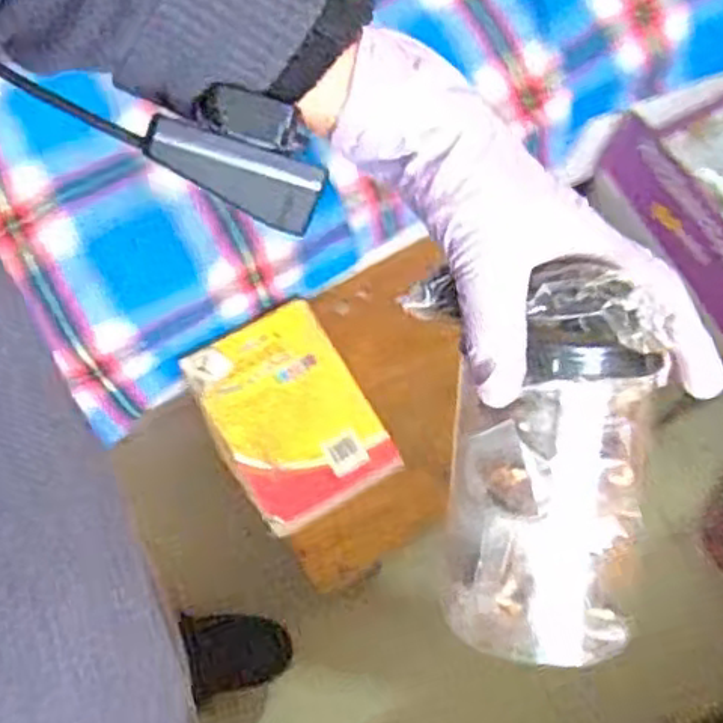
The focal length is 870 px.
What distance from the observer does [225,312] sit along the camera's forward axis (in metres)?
0.810

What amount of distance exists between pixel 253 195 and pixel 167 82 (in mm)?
53

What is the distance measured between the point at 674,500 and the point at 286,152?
1.037 metres

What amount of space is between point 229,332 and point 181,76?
508 mm

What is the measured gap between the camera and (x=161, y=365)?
0.823 m

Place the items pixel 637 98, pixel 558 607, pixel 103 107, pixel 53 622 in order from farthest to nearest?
pixel 637 98 > pixel 103 107 > pixel 558 607 > pixel 53 622

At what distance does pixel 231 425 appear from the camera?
79.9cm

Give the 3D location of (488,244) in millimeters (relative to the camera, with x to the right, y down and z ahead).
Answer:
(50, -46, 341)

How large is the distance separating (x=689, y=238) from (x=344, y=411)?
38.3cm

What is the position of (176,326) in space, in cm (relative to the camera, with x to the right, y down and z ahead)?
(-16.2, -3.2, 77.6)

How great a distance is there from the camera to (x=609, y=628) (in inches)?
14.99

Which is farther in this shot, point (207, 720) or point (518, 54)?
point (207, 720)

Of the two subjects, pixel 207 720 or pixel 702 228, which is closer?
pixel 702 228

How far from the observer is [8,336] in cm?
20.8

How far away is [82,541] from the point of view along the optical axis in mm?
221

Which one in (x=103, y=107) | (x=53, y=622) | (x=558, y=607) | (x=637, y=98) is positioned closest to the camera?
(x=53, y=622)

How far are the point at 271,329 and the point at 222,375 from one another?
2.55 inches

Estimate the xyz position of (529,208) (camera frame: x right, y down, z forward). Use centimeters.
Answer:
(6.8, -6.2, 34.9)

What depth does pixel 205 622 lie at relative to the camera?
115.6 centimetres

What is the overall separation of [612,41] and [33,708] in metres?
0.773

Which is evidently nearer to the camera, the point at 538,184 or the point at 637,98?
the point at 538,184

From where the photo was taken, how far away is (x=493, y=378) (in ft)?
1.118

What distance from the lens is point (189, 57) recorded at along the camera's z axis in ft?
1.066
